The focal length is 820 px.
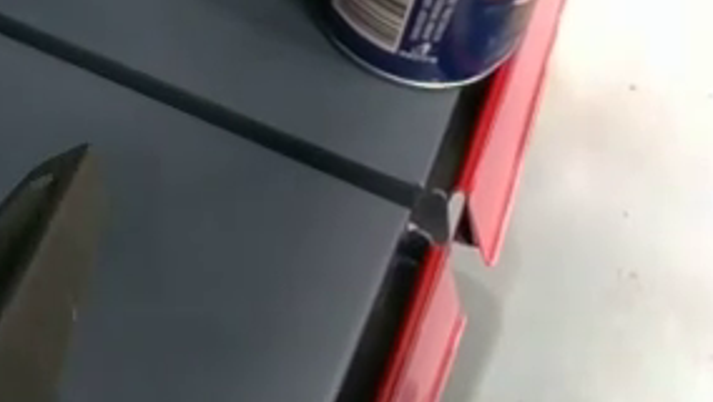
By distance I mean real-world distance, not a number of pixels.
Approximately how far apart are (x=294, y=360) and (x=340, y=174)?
0.191ft

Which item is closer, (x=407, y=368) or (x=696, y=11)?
(x=407, y=368)

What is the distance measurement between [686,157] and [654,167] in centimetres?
5.7

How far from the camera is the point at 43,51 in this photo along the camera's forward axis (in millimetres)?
233

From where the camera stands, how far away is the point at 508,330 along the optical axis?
1.13 metres

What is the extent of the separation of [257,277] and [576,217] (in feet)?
3.46

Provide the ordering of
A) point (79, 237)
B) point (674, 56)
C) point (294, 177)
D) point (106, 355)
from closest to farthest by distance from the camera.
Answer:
point (79, 237)
point (106, 355)
point (294, 177)
point (674, 56)

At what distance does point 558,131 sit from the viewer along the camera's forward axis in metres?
1.28

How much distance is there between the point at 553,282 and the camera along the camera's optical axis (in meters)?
1.16

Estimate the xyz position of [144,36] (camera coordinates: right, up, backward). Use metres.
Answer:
(-0.061, 0.047, -0.242)

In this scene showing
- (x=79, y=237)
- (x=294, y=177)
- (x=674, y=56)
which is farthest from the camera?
(x=674, y=56)

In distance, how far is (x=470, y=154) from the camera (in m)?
0.25

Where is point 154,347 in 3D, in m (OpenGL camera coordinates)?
(-0.048, -0.035, -0.198)

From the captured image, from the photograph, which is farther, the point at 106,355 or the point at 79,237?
the point at 106,355

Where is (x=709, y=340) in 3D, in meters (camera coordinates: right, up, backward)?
(0.487, -0.194, -1.131)

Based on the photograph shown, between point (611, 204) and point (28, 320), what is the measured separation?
1.20m

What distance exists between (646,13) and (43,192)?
4.671 ft

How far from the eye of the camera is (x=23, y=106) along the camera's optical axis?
0.732 feet

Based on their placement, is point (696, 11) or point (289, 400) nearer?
point (289, 400)

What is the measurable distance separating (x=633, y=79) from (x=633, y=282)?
1.167 ft

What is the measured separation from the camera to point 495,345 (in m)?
1.11

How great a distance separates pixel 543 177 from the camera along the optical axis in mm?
1246

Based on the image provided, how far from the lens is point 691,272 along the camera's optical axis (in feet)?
3.87
